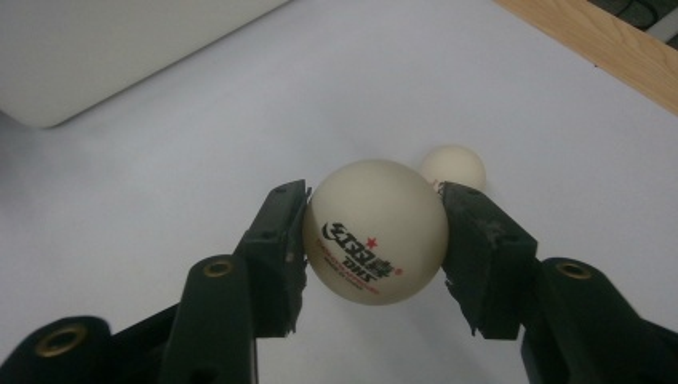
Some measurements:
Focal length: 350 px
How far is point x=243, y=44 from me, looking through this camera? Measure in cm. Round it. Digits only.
29

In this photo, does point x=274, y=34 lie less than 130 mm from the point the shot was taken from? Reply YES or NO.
NO

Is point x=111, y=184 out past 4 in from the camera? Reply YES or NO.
YES

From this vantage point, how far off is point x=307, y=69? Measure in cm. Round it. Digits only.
28

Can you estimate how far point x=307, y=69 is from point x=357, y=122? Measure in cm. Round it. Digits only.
6

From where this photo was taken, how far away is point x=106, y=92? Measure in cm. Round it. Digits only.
25

